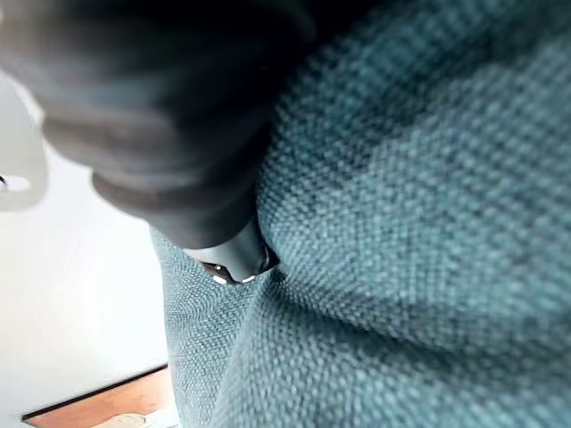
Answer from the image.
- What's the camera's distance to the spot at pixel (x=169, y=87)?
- ~4.5 cm.
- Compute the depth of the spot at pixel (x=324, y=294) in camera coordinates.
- ~7.0 cm.
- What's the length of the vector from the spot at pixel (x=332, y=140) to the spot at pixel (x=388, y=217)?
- ~2.0 cm.
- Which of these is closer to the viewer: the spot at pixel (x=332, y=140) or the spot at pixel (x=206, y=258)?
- The spot at pixel (x=332, y=140).
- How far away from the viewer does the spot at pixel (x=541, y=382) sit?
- ~4.5 cm.
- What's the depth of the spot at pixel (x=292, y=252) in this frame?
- ~7.1 cm.
